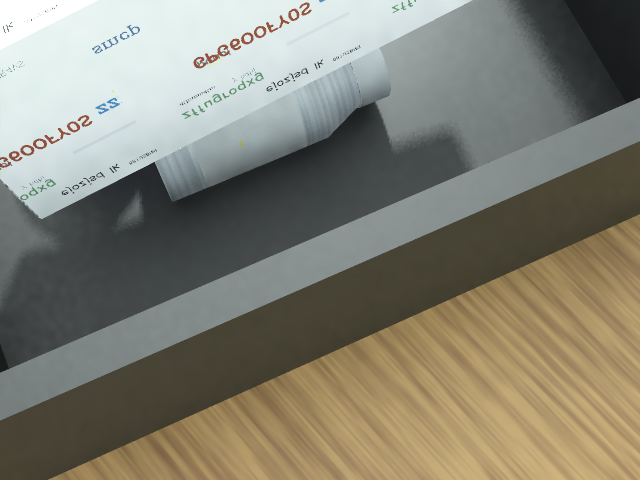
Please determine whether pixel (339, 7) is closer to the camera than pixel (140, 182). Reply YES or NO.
YES
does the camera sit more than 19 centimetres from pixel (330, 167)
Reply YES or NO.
YES
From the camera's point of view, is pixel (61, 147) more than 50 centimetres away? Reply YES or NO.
NO
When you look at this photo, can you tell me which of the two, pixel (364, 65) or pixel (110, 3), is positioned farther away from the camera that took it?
pixel (364, 65)
